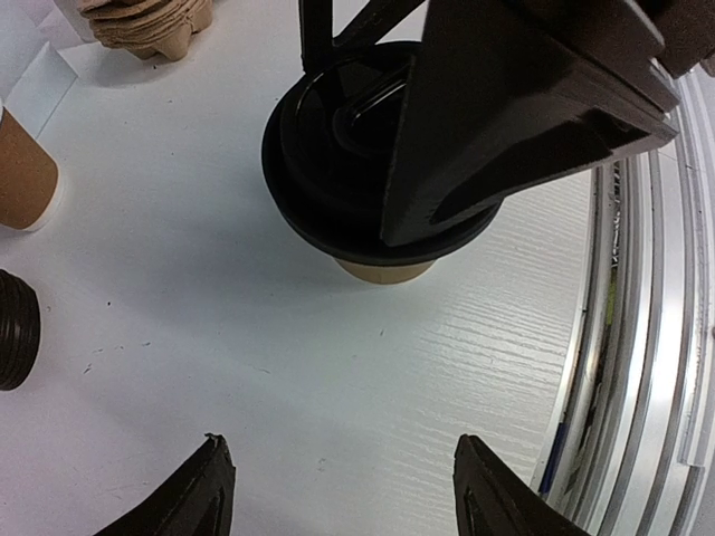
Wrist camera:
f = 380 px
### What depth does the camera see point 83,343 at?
21 cm.

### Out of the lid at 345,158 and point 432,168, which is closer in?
Point 432,168.

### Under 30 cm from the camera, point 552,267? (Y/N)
Y.

